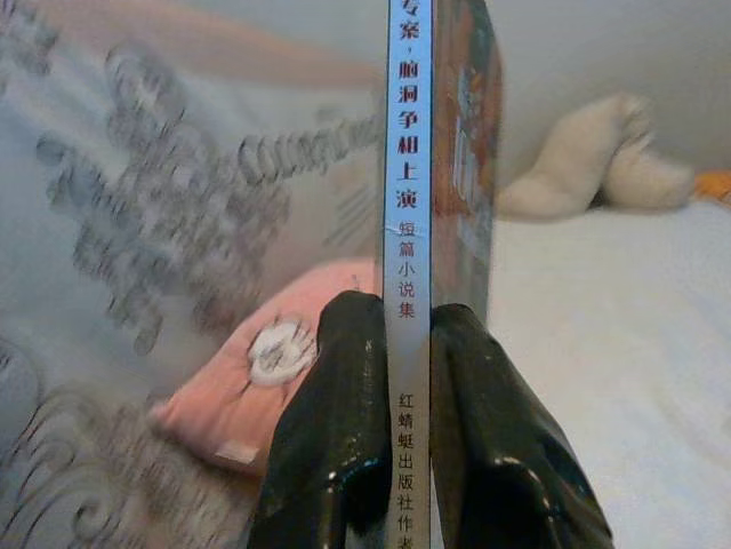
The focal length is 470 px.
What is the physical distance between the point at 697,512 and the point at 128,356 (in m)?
0.485

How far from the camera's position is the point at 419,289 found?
0.086 meters

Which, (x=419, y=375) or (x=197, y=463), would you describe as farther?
(x=197, y=463)

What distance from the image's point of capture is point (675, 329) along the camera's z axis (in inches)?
24.94

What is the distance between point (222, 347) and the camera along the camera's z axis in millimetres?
502

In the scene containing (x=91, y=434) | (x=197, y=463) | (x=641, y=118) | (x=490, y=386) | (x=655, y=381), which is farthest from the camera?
(x=641, y=118)

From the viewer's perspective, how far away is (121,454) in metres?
0.347

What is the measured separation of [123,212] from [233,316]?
0.168 meters

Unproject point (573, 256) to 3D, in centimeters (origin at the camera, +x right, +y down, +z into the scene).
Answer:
(39.4, -3.5, 90.5)

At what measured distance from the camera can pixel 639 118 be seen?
113.2 cm

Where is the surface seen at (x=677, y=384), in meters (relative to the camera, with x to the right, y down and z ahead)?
(0.345, 0.124, 0.524)

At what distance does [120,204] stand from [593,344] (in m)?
0.579

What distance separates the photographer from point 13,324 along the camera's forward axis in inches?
12.35

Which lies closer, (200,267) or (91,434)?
(91,434)

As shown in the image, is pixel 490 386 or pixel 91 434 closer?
pixel 490 386

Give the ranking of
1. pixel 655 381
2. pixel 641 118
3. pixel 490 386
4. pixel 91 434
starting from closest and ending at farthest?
pixel 490 386 → pixel 91 434 → pixel 655 381 → pixel 641 118

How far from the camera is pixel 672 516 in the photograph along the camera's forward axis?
0.376 m

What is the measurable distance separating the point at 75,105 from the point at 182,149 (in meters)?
0.114

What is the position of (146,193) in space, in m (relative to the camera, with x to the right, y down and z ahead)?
(-0.214, -0.077, 0.442)

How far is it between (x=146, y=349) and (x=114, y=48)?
290mm

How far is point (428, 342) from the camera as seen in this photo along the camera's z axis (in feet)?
0.284

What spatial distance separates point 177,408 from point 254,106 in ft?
1.402

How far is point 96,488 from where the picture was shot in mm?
318
